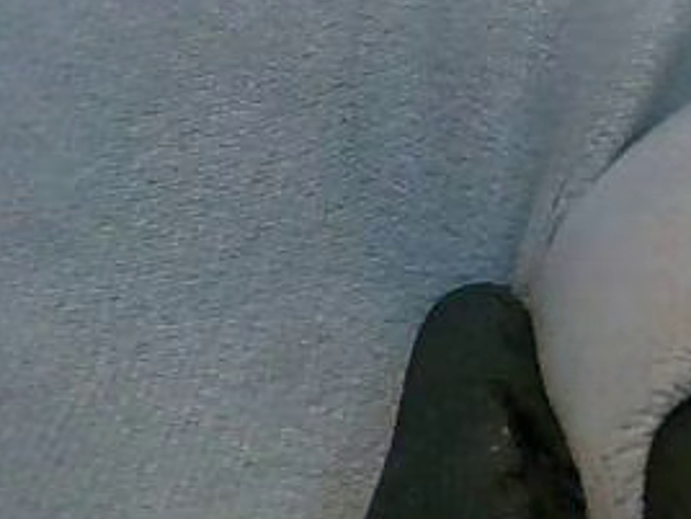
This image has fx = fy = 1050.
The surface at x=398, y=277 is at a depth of 10.2 centimetres.
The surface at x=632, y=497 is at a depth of 6.9 centimetres.
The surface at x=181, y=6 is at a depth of 10.6 centimetres.
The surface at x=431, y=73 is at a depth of 10.5 centimetres.
